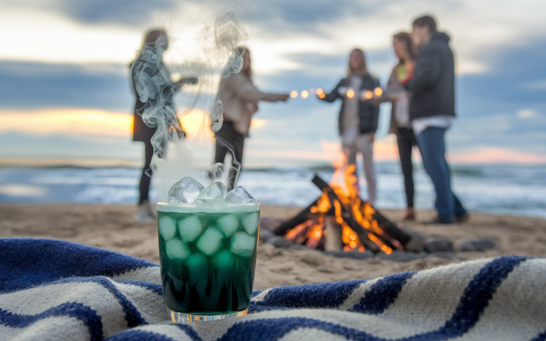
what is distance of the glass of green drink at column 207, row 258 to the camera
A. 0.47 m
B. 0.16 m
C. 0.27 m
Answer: A.
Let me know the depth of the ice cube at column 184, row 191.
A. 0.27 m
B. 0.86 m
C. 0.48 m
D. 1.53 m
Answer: C.
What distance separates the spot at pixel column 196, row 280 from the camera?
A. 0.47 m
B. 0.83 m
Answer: A.
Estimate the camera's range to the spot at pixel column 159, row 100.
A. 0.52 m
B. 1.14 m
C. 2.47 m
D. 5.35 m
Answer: A.
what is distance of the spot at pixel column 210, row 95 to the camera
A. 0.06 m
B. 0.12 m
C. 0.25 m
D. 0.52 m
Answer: D.
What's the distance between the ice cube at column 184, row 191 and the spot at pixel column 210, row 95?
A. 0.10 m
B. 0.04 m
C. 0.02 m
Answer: A.
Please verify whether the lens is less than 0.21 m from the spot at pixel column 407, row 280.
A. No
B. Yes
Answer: A.
